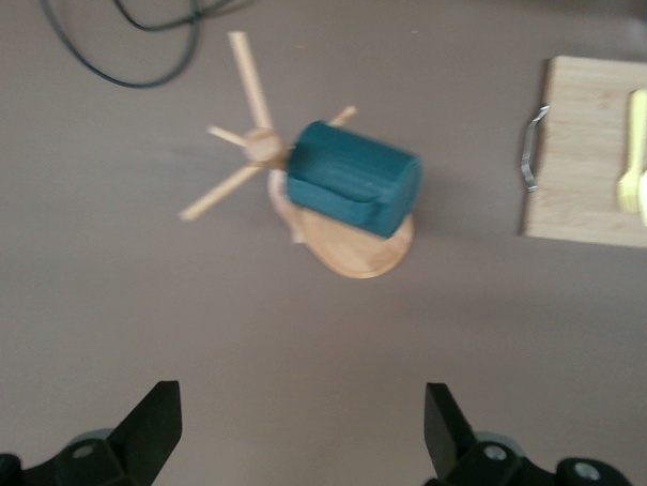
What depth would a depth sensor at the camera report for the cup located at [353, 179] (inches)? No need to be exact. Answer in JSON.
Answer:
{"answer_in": 13}
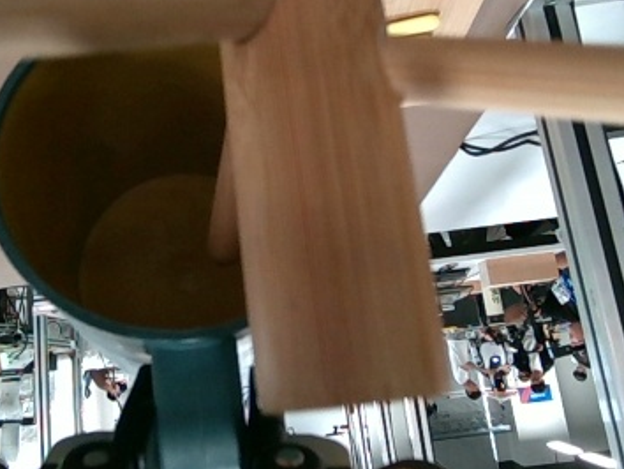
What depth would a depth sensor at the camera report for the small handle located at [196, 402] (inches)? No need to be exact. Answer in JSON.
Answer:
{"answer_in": 5}
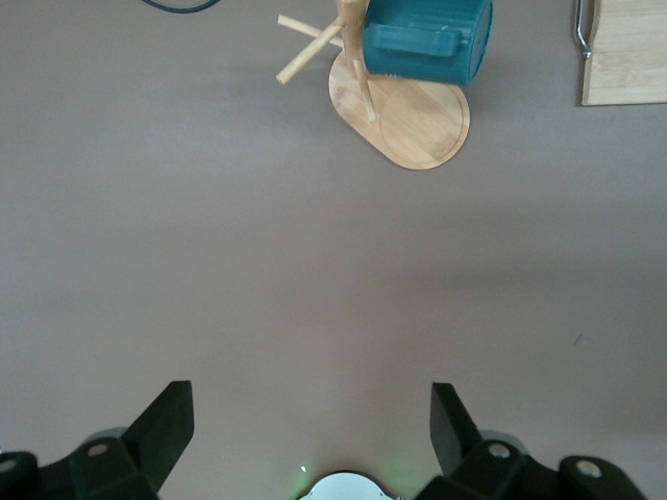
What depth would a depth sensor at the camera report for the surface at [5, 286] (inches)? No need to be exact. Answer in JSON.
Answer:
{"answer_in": 27}
